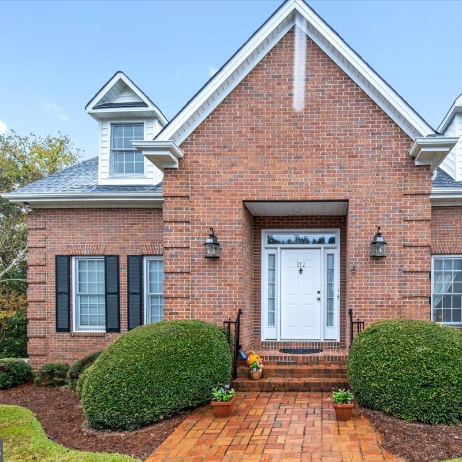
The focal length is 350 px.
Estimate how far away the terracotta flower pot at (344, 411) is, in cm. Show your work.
Edges: (332, 406), (354, 406)
True size ≈ 28.7 cm
Apparent size = 354 - 332 = 22 px
Depth = focal length * true size / apparent size = 350 * 28.7 / 22 = 456.6 cm
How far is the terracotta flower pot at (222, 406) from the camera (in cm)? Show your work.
Edges: (210, 404), (233, 404)
True size ≈ 32.2 cm
Apparent size = 233 - 210 = 23 px
Depth = focal length * true size / apparent size = 350 * 32.2 / 23 = 490.0 cm
